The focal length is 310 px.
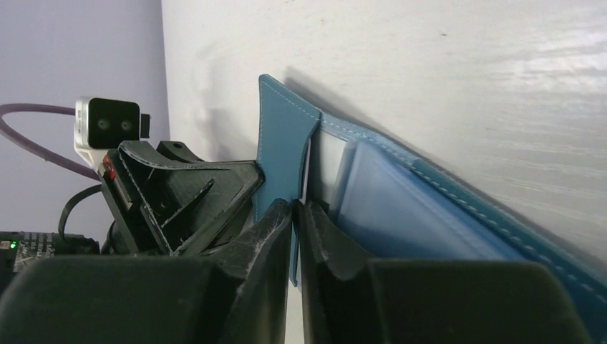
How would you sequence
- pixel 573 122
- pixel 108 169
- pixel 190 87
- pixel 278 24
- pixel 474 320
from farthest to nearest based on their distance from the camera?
pixel 190 87 > pixel 108 169 > pixel 278 24 > pixel 573 122 > pixel 474 320

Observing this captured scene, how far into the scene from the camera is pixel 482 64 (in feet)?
0.258

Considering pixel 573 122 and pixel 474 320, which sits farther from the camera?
pixel 573 122

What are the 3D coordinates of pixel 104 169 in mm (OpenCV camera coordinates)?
(-146, -1, 227)

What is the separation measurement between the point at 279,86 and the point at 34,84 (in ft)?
1.826

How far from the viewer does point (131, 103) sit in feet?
0.861

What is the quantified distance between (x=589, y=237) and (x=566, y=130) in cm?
2.3

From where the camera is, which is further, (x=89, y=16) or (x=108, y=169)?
(x=89, y=16)

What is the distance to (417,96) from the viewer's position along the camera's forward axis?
0.096m

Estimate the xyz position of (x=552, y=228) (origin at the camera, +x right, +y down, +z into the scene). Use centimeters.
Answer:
(5.7, 1.3, 6.9)

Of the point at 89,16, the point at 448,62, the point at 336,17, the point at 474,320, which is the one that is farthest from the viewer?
the point at 89,16

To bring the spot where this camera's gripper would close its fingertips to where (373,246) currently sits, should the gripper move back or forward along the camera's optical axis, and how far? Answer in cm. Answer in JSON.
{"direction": "back", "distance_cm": 3.5}

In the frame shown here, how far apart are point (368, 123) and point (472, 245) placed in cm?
5.5

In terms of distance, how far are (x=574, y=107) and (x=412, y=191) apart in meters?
0.044

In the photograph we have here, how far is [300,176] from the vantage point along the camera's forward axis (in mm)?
147

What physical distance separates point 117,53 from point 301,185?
1.844ft

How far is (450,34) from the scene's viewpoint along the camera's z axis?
8.5 cm

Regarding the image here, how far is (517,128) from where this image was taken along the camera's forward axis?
0.073m

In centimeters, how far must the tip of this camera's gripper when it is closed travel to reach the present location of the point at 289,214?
2.4

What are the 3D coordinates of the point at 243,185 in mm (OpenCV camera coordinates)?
(-35, 9, 187)

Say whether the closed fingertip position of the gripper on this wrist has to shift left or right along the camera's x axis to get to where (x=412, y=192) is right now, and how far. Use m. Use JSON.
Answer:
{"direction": "right", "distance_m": 0.037}

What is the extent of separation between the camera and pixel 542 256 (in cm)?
6.9

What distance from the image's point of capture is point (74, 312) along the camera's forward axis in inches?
1.18

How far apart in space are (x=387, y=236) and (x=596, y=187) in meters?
0.058

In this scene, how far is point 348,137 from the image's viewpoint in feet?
0.397

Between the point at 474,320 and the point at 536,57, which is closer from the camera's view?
the point at 474,320

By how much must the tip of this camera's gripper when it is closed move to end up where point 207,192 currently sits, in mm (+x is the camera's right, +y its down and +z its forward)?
(-59, -4, 52)
